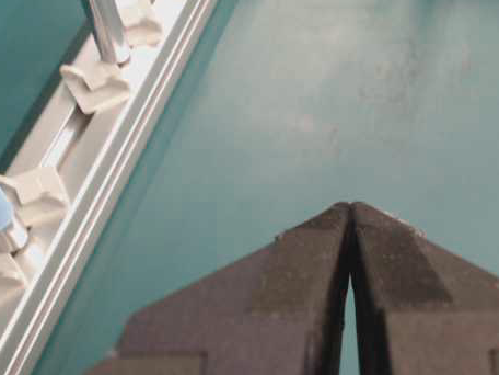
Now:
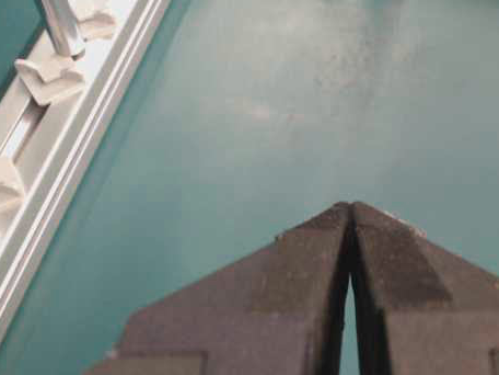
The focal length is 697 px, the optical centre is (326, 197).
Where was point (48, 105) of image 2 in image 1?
[93, 114]
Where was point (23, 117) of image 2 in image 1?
[67, 126]
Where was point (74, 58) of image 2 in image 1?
[120, 66]
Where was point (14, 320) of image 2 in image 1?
[55, 330]
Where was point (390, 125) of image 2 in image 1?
[435, 139]
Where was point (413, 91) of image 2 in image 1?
[459, 104]
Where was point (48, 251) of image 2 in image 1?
[90, 260]
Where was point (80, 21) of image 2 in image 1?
[126, 27]
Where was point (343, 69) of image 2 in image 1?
[387, 81]
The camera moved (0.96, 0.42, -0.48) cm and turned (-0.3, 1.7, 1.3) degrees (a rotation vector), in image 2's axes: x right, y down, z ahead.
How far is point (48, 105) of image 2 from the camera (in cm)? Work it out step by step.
Same point in image 1: (93, 114)
Lens distortion: small
Corrected for the turn = (93, 114) rotated by (0.3, -1.7, -1.3) degrees = (68, 115)
Disparity in x = 68 - 48 = 20 px
Pixels from centre = 68 - 326 = -258 px
Depth = (focal length · move right - pixels from centre · move ahead) / disparity = (697 · 0.96 - (-258) · (-0.48)) / 20 = (669.12 - 123.84) / 20 = 545.28 / 20 = 27.3 cm
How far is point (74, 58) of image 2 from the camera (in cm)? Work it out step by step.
Same point in image 1: (120, 66)
Lens distortion: small
Corrected for the turn = (120, 66) rotated by (0.3, -1.7, -1.3) degrees = (94, 66)
Disparity in x = 94 - 74 = 20 px
Pixels from centre = 94 - 326 = -232 px
Depth = (focal length · move right - pixels from centre · move ahead) / disparity = (697 · 0.96 - (-232) · (-0.48)) / 20 = (669.12 - 111.36) / 20 = 557.76 / 20 = 27.9 cm
